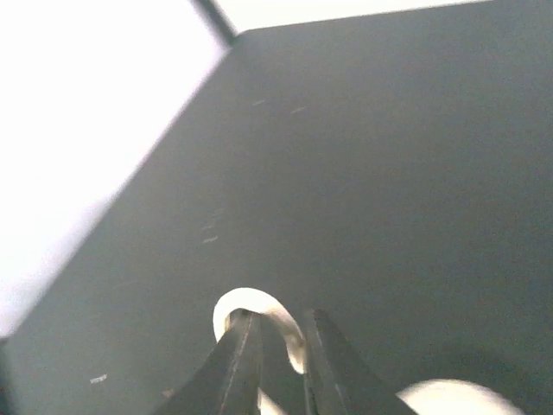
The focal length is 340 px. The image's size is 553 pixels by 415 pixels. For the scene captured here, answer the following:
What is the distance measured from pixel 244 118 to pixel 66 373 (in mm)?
405

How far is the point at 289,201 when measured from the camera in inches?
14.53

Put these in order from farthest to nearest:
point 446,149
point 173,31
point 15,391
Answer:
point 173,31, point 15,391, point 446,149

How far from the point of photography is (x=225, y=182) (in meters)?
0.442

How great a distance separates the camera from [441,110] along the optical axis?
33.2 cm

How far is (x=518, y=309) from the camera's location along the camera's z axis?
0.220m

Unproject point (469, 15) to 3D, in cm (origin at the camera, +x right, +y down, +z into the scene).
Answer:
(22.4, -22.0, 38.1)

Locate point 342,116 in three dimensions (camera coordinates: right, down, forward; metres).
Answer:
(0.082, -0.109, 0.398)

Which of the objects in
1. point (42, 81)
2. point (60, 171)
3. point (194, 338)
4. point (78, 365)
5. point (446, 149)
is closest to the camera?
point (446, 149)

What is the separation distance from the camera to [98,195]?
61.9 centimetres

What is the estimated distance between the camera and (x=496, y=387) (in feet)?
0.674

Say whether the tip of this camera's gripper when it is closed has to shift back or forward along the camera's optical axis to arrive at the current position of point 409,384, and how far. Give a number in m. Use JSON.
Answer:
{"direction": "forward", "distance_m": 0.133}

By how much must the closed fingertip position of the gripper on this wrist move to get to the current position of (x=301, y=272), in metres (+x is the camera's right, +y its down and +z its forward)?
(0.023, 0.026, 0.221)

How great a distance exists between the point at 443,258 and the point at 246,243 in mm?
194

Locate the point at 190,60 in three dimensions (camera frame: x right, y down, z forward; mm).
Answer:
(-172, -310, 701)

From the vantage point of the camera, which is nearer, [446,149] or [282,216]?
[446,149]

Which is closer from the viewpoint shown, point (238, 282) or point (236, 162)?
point (238, 282)

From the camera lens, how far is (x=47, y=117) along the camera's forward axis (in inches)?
21.89

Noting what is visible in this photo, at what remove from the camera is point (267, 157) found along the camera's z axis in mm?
427

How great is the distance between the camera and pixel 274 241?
1.152ft

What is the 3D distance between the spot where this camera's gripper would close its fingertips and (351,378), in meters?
0.041

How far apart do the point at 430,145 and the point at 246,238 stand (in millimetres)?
207

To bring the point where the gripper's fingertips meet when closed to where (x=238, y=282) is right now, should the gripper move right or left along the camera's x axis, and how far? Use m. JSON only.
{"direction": "left", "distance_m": 0.039}

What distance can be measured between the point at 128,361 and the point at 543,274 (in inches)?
15.29

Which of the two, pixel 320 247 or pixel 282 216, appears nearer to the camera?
pixel 320 247

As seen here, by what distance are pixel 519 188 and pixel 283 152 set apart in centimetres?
24.4

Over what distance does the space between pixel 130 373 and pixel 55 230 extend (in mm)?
376
